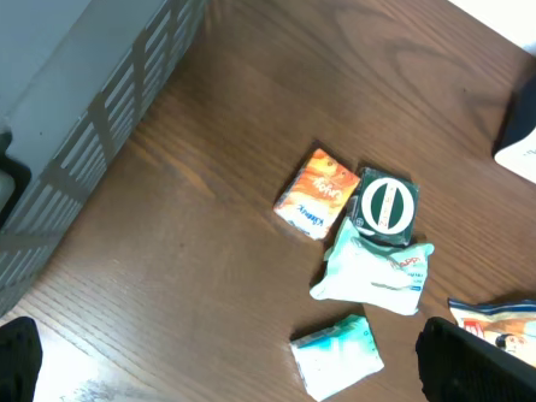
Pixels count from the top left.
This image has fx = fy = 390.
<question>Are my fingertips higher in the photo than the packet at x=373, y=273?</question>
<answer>Nope.</answer>
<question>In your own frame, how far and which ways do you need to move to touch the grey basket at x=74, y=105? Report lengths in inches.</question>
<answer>Left by 1.6 inches, up by 1.9 inches, forward by 1.5 inches.</answer>
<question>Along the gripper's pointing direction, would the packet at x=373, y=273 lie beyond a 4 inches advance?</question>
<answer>Yep.</answer>
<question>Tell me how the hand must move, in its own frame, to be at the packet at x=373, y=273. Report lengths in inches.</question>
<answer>Right by 5.4 inches, down by 5.8 inches, forward by 9.0 inches.</answer>
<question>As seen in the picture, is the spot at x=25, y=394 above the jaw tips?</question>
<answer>Nope.</answer>
